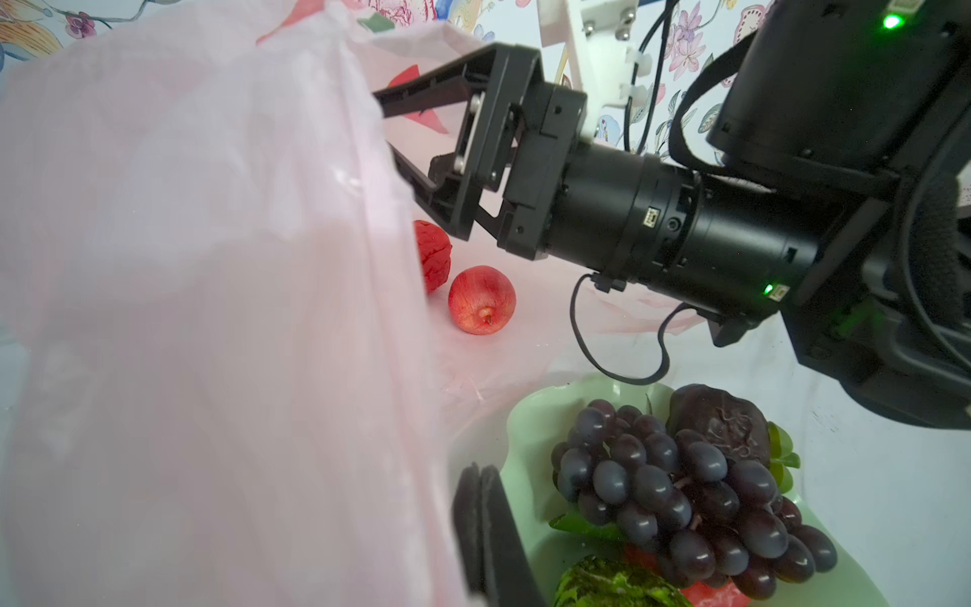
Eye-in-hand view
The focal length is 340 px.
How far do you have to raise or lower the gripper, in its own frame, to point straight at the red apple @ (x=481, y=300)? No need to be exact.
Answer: It's 2 inches down in the gripper's frame.
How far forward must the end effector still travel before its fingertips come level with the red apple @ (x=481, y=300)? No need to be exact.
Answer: 8 inches along the approach axis.
